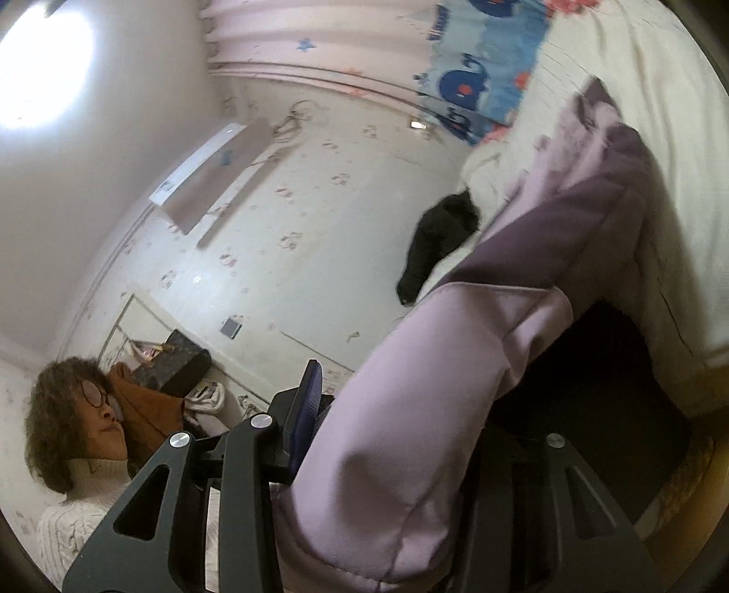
(1) Need depth of the black garment @ x=437, y=247 from the camera.
[A] 1.07m [B] 2.03m
Solution: [A] 1.07m
(2) Need depth of the point at x=175, y=316 from the camera.
[A] 0.35m [B] 1.33m [C] 0.68m [D] 0.18m
Solution: [B] 1.33m
(3) What distance separates the point at x=338, y=370 from the camera?
[A] 1.26m [B] 2.21m
Solution: [A] 1.26m
(4) what is distance between the black garment @ x=437, y=247 and the point at x=175, y=316
[A] 1.43m [B] 3.08m
Solution: [A] 1.43m
(5) Quick one: the point at x=285, y=226 nearer the lens than the point at x=290, y=433?
[A] Yes [B] No
Solution: [B] No
(6) For this image, determine the depth of the point at x=240, y=100.
[A] 6.08m [B] 1.71m [C] 3.23m [D] 11.44m
Solution: [B] 1.71m
